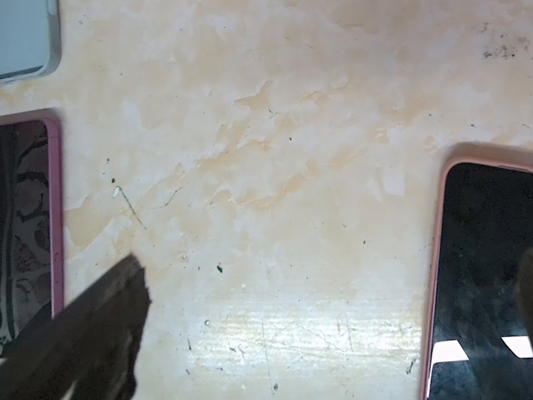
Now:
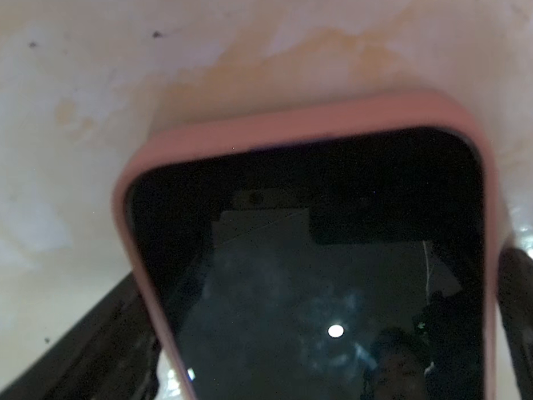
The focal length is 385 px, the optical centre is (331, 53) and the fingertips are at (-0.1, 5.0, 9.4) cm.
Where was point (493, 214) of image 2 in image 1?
out of view
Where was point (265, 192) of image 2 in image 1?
[496, 179]
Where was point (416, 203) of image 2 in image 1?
out of view
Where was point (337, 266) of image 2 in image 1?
[517, 227]
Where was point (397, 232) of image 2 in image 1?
out of view
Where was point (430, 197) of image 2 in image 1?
out of view
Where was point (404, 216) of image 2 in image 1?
out of view
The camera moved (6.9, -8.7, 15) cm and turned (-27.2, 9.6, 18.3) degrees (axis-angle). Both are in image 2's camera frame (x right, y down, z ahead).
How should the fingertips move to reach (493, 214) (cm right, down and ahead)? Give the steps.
In image 1: out of view, so can't triangulate
Estimated depth ≈ 7.7 cm
Right of the camera ≈ 3.3 cm
Down from the camera ≈ 3.0 cm
Offset = (right, down, depth) - fingertips = (3.3, 3.0, 7.7) - (-0.1, 5.0, 9.4) = (3.4, -2.0, -1.7) cm
Between the fingers? no
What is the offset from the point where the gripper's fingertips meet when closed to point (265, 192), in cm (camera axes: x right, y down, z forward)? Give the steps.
In image 1: (496, 179)
Lens distortion: small
With the camera's turn undone = (496, 179) rotated by (27.2, -9.6, -18.3) degrees = (423, -52)
Shift in y = -52 - 192 = -244 px
Pixels from centre = -52 - 53 = -105 px
Depth = (focal length · move down - pixels from centre · move ahead) / shift = (385 · (-8.7) - (-105) · 15) / (-244) = (-3349.5 - (-1575)) / (-244) = -1774.5 / (-244) = 7.3 cm
Right of the camera = (x - centre x) · depth / focal length = (265 - 331) · 7.3 / 385 = -1.3 cm
Down from the camera = (y - centre y) · depth / focal length = (192 - 53) · 7.3 / 385 = 2.6 cm
Offset = (right, down, depth) - fingertips = (-1.3, 2.6, 7.3) - (-0.1, 5.0, 9.4) = (-1.2, -2.4, -2.1) cm
Between the fingers? no
